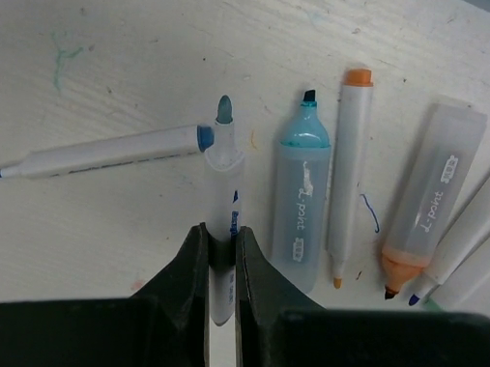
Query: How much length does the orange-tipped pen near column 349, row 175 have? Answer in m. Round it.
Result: 0.11 m
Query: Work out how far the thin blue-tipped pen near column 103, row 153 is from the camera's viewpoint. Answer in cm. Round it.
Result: 19 cm
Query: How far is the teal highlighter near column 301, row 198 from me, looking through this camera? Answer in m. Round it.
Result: 0.18 m
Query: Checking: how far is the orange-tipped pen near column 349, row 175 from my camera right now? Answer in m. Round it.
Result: 0.18 m
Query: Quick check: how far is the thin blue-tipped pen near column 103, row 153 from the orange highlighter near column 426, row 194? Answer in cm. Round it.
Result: 16 cm
